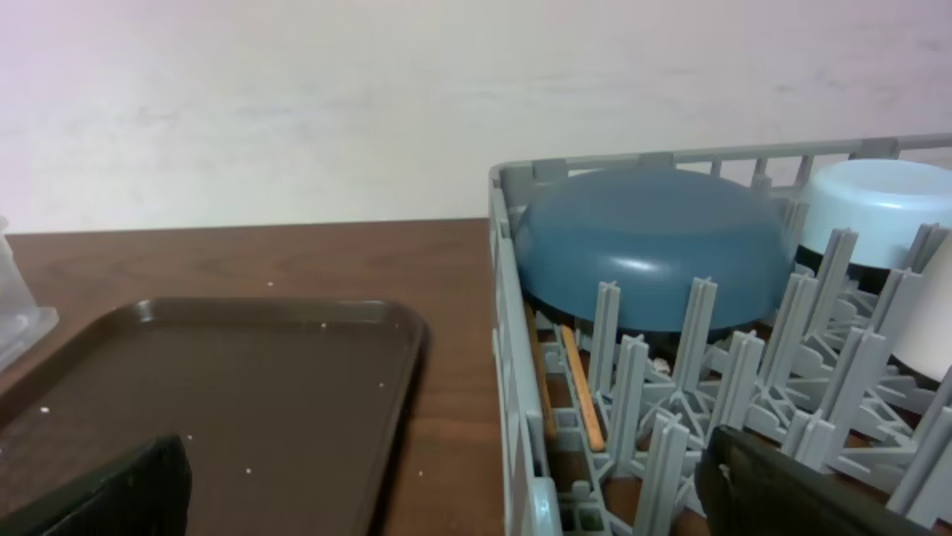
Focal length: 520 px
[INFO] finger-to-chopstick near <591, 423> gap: 226 millimeters
